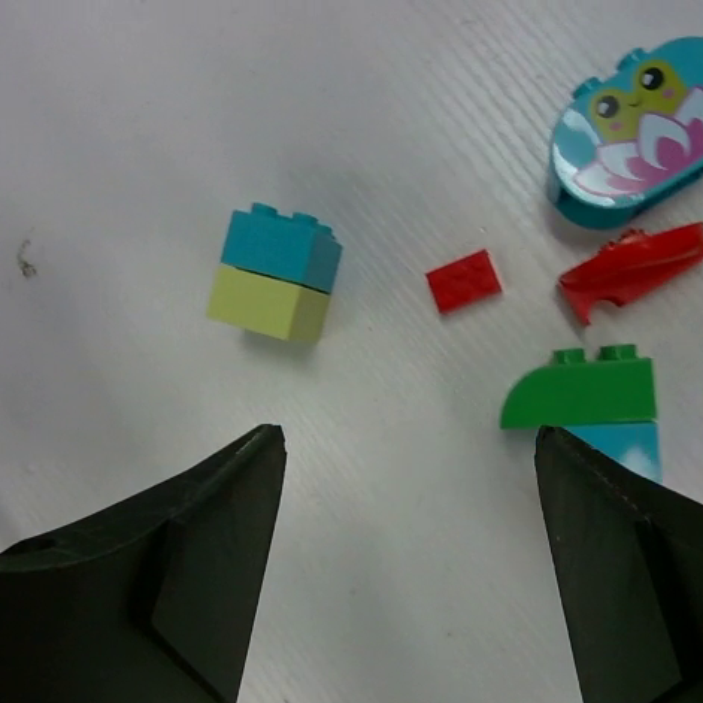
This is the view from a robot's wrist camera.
1. In a horizontally flipped print of this photo, which half, right or left, should you tell a friend to check for the green brick near (609, 388)?
left
2. Which way, right or left in the image, would the green brick near (609, 388) be shoved if the yellow-green brick near (254, 302) were pushed straight into it?
right
